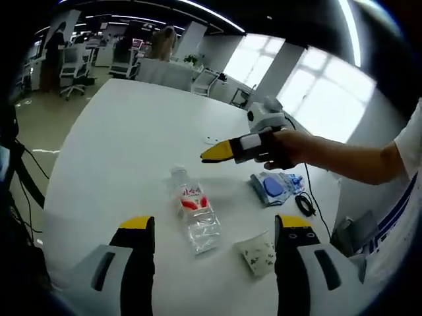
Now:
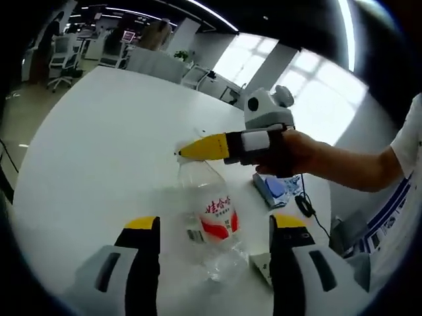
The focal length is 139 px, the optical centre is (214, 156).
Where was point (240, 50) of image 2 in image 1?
[248, 51]
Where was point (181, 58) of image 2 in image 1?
[191, 63]
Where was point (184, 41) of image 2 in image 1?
[193, 45]
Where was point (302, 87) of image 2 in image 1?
[311, 86]
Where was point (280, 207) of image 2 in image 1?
[276, 205]
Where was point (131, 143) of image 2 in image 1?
[146, 152]
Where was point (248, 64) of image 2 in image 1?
[258, 64]
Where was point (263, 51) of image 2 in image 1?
[271, 50]
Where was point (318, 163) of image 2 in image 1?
moved
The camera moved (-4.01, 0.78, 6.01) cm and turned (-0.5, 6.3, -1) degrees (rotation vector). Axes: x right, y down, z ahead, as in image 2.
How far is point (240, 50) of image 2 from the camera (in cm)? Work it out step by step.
Match in image 1: (248, 51)
Lens distortion: too large to triangulate
Estimated depth ≈ 327.5 cm
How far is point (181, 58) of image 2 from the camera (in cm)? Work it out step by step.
Match in image 1: (191, 63)
Lens distortion: too large to triangulate
Estimated depth ≈ 256.1 cm
